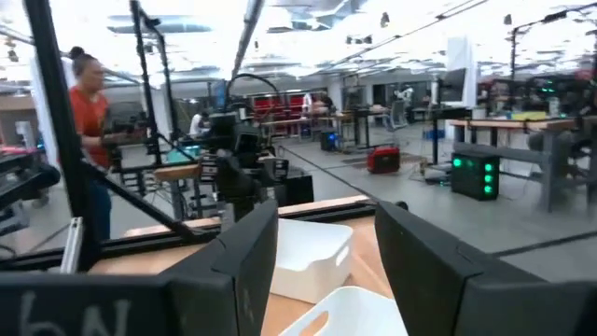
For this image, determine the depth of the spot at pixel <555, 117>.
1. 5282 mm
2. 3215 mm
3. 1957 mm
2. 3215 mm
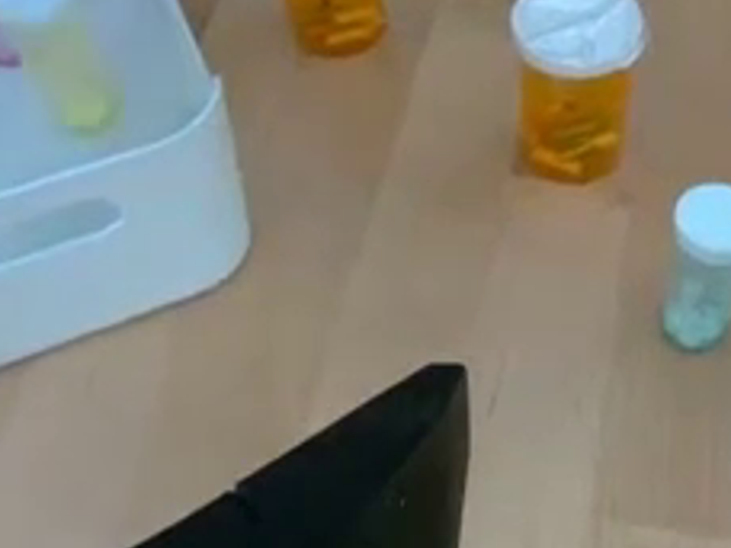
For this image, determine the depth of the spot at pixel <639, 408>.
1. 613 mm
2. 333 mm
2. 333 mm
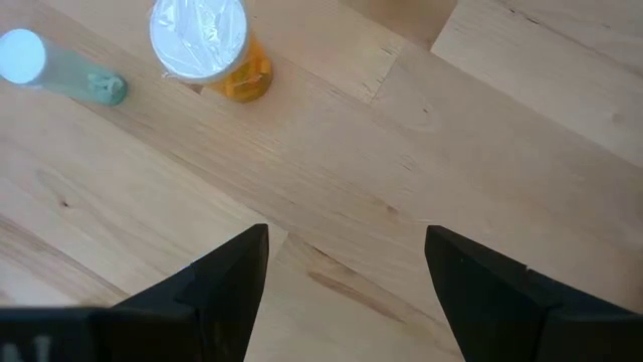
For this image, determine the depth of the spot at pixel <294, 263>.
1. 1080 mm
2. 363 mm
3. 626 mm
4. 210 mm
4. 210 mm
